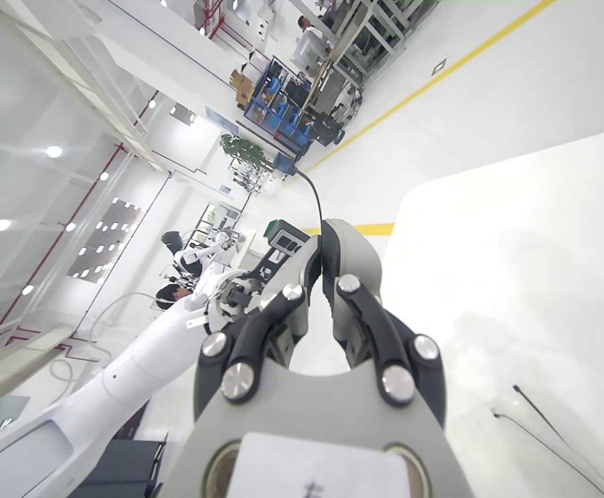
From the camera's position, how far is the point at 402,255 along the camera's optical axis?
1.537ft

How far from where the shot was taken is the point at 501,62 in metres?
1.386

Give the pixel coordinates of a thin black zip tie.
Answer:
[318, 203]

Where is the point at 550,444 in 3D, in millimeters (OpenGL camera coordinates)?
(226, -207, -202)

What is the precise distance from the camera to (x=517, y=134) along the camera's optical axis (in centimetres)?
110.5

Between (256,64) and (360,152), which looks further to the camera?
(256,64)

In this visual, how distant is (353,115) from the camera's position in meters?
3.392

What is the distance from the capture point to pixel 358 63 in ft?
11.371

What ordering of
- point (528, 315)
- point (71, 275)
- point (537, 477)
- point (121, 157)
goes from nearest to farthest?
point (537, 477) < point (528, 315) < point (71, 275) < point (121, 157)

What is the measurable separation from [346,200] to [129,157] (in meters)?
7.222

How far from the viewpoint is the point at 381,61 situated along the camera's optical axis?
332.3 cm

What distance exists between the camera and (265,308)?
0.078 meters

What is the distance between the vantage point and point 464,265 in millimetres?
349

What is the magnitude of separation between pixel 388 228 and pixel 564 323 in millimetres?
1357

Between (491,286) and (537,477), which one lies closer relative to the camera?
(537,477)

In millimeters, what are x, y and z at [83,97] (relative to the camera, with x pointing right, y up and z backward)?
(-5031, 2879, -4450)

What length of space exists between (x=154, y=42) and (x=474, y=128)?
210.30 inches

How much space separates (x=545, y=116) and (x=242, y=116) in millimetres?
4772
